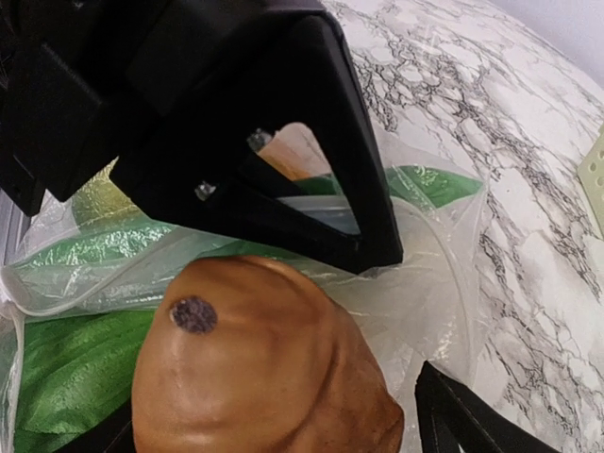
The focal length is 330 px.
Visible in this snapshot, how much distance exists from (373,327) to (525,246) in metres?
0.124

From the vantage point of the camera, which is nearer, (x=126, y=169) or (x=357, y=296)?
(x=126, y=169)

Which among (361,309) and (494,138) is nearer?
(361,309)

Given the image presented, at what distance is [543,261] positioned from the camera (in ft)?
0.571

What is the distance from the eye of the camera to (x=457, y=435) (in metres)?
0.069

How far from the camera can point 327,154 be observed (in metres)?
0.073

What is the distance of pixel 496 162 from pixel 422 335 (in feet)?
0.509

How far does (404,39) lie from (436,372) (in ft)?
1.166

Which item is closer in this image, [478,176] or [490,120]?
[478,176]

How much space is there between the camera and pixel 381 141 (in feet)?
0.757

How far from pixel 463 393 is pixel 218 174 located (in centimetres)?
8.6

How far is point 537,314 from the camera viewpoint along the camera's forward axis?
157 mm

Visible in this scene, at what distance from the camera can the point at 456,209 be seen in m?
0.194

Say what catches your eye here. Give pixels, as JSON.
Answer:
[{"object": "white-green leafy vegetable", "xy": [76, 364]}]

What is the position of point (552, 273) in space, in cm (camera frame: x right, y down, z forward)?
(17.3, 3.3, 17.0)

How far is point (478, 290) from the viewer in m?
0.168

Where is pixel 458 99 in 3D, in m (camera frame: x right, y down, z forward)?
(0.150, -0.114, 0.259)

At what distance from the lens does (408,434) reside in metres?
0.131
